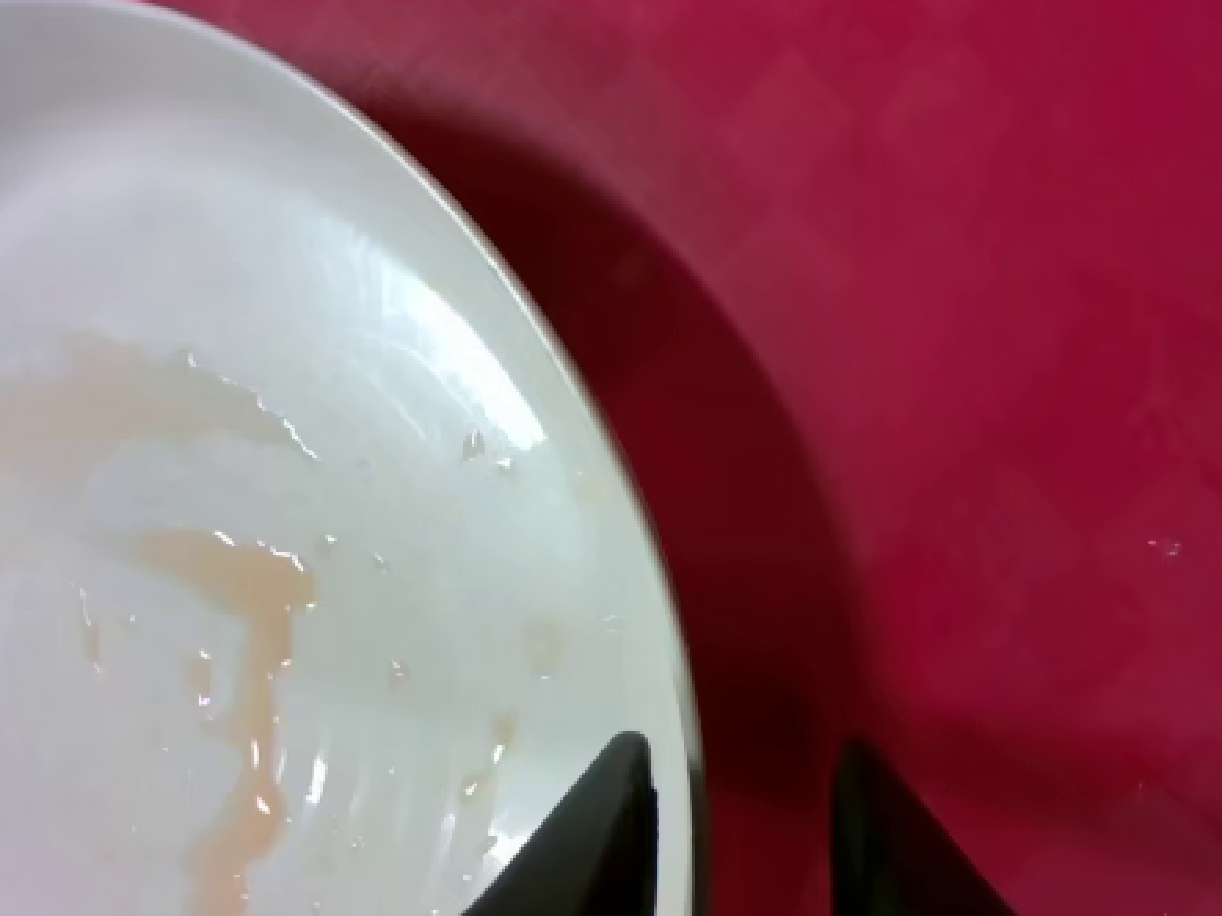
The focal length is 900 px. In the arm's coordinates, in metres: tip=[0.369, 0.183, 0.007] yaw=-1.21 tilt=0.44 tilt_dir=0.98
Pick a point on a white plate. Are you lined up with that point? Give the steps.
White plate: pixel (208, 337)
Going straight down, the gripper lands at: (767, 733)
Offset right in the picture ≈ -0.084 m
Offset up in the picture ≈ 0.048 m
Picture right, in the arm's axes = (cos(yaw), sin(yaw)) = (cos(-1.21), sin(-1.21)) = (0.353, -0.936)
Picture up, in the arm's axes = (-sin(yaw), cos(yaw)) = (0.936, 0.353)
Move = offset right × picture right + offset up × picture up = -0.084 × (0.353, -0.936) + 0.048 × (0.936, 0.353) = (0.015, 0.096) m
Target = tip + move = (0.369, 0.183) + (0.015, 0.096) = (0.384, 0.279) m
Distance to move = √(0.015² + 0.096²) = 0.097 m
Lined up (within 0.02 m)? 0.097 ≥ 0.02, so no
